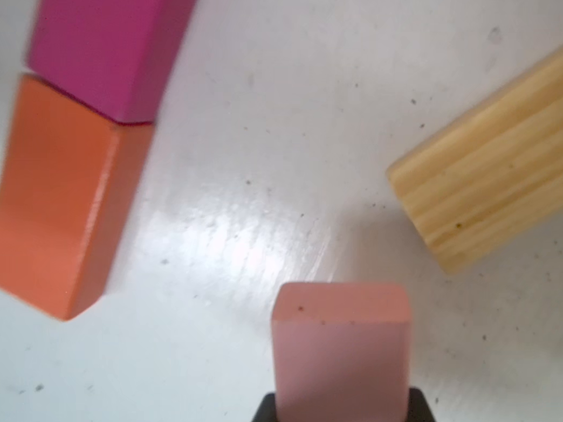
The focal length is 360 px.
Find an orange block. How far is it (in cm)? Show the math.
Pixel: (55, 207)
Edges: (24, 301), (87, 107)
Size in the image = sqrt((87 - 24)^2 + (301 - 107)^2) = 204 px
Actual size ≈ 5.9 cm
Distance = focal length * actual size / size in the image = 360 * 5.9 / 204 = 10.4 cm
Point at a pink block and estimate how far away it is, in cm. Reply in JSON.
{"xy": [341, 359], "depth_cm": 7.5}
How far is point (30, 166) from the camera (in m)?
0.100
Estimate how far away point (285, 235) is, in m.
0.109
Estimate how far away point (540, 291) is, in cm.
10.9
